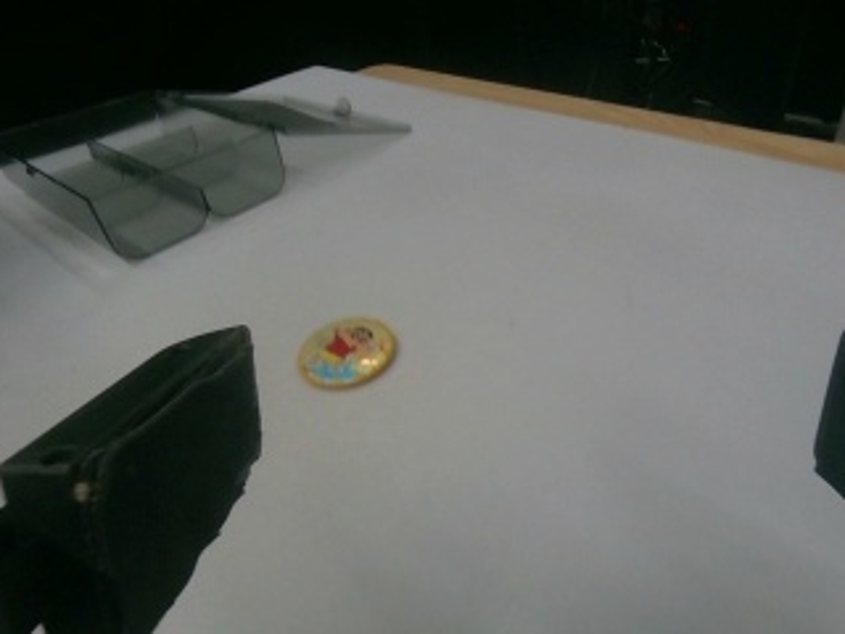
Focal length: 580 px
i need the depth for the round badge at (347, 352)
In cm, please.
25.8 centimeters
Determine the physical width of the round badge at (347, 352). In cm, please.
4.3 centimeters
